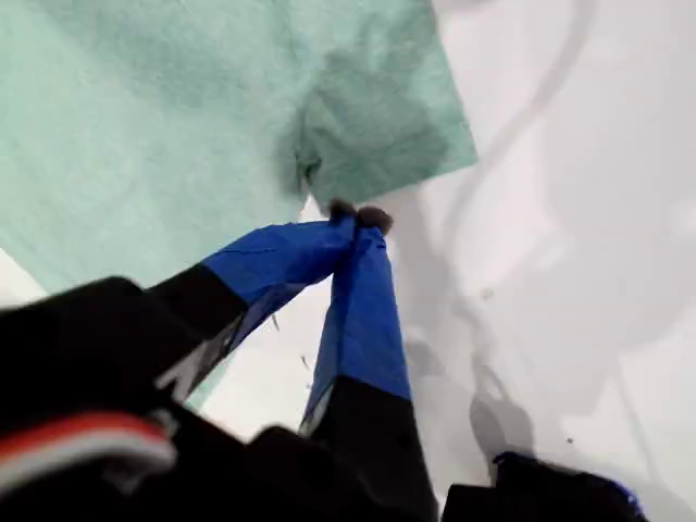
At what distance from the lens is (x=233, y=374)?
0.37 m

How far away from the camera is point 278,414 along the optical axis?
14.65 inches

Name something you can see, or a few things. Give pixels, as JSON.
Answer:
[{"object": "sleeve", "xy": [381, 121]}]

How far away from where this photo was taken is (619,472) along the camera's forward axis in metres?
0.31
